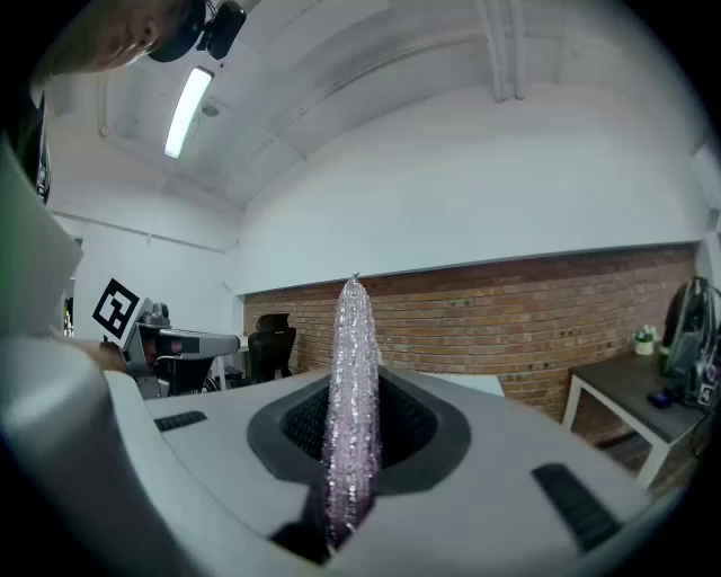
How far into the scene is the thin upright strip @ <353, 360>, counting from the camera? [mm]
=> 75 mm
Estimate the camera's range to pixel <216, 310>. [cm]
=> 221.9 cm
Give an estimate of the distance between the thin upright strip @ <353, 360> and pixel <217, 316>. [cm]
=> 317.9 cm
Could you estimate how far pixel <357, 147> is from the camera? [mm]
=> 1401 mm
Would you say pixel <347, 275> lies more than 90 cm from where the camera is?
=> yes
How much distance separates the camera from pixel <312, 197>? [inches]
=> 63.7 in
